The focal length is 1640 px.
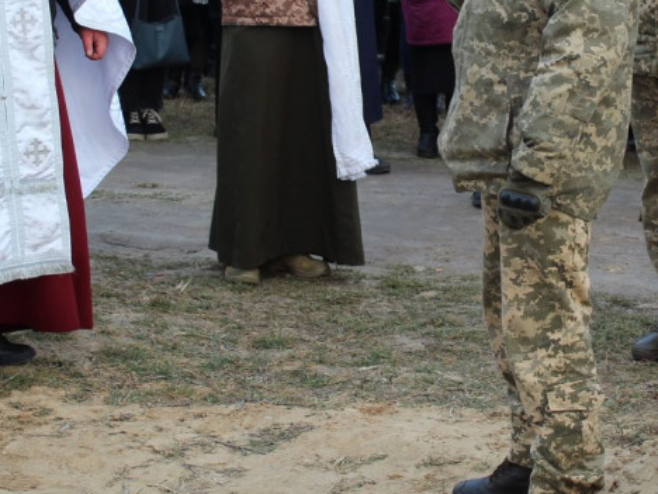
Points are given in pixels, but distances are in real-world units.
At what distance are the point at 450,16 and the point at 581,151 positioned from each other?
6.01 m

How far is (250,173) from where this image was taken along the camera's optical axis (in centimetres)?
716

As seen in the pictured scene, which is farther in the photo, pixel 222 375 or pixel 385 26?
pixel 385 26

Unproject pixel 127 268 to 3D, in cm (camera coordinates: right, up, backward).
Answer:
(-91, -9, -756)

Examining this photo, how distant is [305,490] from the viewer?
4815 mm

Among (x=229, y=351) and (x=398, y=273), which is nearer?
(x=229, y=351)

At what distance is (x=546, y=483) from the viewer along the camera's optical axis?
4.03 m

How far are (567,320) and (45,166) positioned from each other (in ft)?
8.13

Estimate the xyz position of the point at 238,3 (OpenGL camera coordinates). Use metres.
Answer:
(-0.39, 1.05, -7.11)

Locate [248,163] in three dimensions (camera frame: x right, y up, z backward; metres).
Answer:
(-0.35, 0.36, -7.14)

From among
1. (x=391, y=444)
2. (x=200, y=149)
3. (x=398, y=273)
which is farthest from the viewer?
(x=200, y=149)

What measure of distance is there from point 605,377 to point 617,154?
77.3 inches

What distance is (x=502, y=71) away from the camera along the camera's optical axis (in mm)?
4051

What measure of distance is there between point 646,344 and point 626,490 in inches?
59.1

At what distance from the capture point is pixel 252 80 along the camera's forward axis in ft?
23.3

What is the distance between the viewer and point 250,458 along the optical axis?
16.7 feet

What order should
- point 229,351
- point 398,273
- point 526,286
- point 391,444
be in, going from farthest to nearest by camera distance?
1. point 398,273
2. point 229,351
3. point 391,444
4. point 526,286

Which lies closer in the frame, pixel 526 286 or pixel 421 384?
pixel 526 286

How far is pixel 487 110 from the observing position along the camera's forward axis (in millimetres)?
4060

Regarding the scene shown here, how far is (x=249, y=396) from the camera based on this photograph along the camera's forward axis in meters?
5.72

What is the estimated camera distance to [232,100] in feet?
23.5

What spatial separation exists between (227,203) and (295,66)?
0.67 metres

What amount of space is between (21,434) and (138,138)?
19.4 ft
